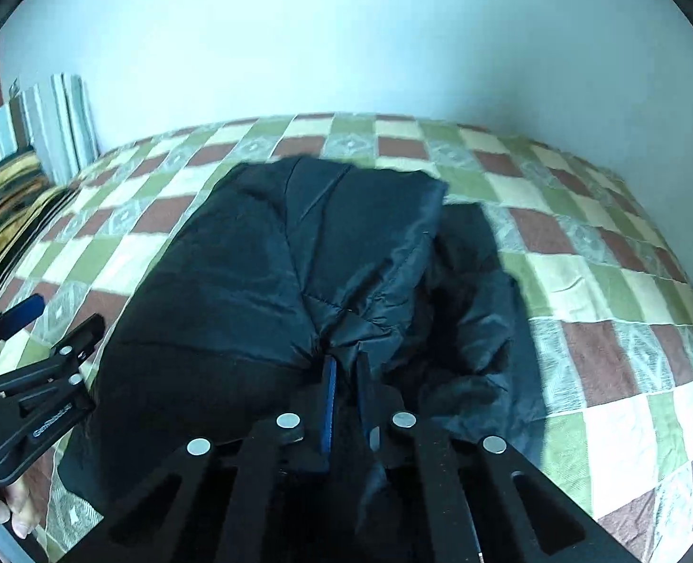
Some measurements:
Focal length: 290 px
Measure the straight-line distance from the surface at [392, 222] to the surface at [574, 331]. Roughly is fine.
Approximately 255 millimeters.

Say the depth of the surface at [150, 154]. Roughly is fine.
Approximately 593 millimeters.

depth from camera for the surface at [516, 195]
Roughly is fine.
Approximately 414 millimeters.

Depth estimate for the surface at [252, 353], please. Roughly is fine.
Approximately 117 millimeters.

